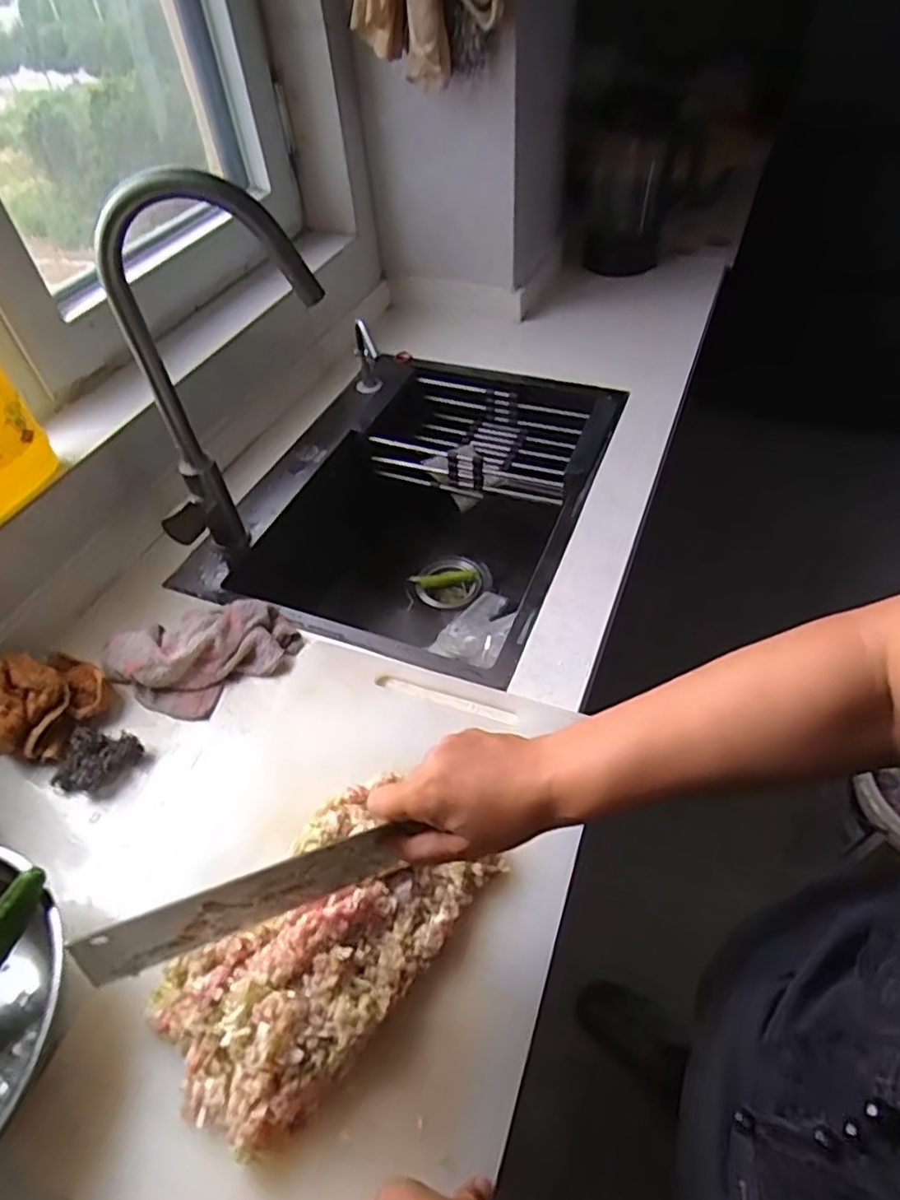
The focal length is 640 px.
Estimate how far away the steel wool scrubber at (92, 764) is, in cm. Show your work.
Edges: (59, 760), (142, 760)
True size ≈ 8.2 cm
Apparent size = 142 - 59 = 83 px
Distance = focal length * true size / apparent size = 640 * 8.2 / 83 = 63.2 cm
